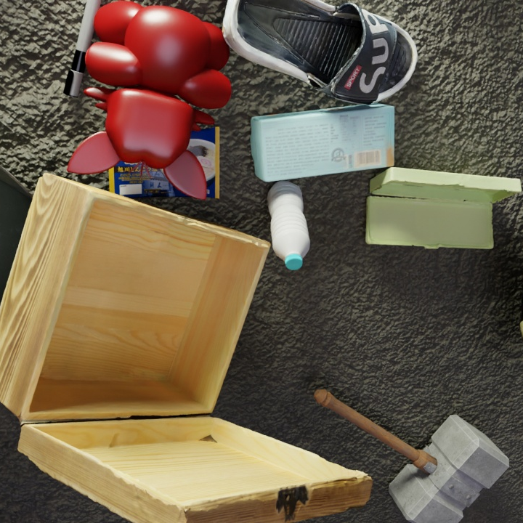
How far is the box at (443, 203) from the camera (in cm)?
86.8
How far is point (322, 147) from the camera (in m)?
0.796
